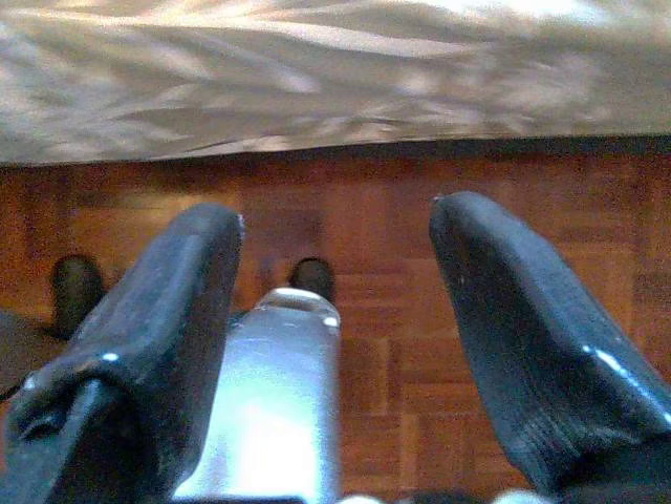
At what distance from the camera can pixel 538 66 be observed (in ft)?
0.889

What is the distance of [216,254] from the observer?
0.078m

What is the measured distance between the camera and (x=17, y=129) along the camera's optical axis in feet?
1.072

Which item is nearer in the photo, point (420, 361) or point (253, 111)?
point (253, 111)

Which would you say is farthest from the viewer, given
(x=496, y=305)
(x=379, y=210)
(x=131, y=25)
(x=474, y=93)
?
(x=379, y=210)

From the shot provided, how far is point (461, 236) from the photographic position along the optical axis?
0.084 meters

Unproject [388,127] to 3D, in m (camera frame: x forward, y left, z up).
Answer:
(0.364, -0.047, 0.105)

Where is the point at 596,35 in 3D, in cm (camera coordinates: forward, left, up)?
(24.2, -15.2, 12.4)

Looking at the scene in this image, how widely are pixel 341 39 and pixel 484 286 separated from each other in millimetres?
209

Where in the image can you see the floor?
(366, 243)

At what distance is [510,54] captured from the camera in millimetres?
256

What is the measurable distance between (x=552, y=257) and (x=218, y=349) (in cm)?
6.1

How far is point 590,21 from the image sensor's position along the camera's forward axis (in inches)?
9.22

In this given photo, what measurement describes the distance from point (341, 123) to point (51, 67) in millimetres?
201

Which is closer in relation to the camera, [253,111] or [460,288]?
[460,288]

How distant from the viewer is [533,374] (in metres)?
0.062

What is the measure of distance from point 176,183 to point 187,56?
16.99 inches

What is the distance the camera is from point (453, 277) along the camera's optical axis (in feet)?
0.297
